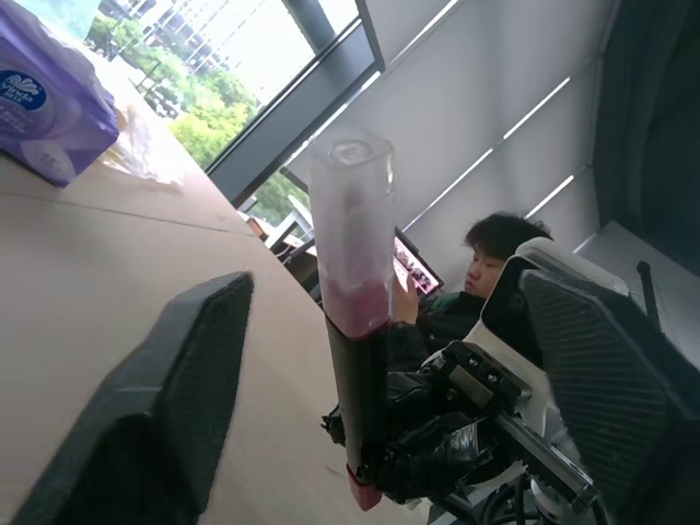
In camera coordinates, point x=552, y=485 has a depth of 15.8 cm.
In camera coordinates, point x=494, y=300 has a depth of 19.9 cm.
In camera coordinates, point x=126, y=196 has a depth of 39.7 cm.
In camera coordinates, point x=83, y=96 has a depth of 29.1 cm.
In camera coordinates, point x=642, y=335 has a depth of 6.9 cm.
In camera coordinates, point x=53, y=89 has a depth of 27.1 cm.
